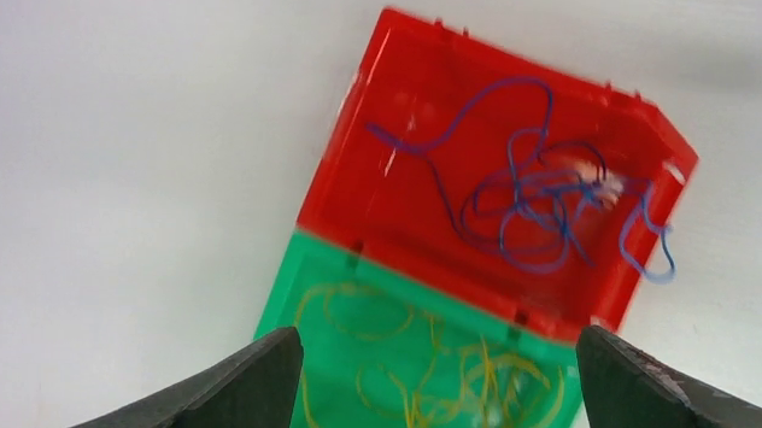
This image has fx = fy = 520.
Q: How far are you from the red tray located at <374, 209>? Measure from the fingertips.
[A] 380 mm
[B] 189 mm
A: [B] 189 mm
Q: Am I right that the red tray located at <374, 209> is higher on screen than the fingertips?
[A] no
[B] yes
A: [B] yes
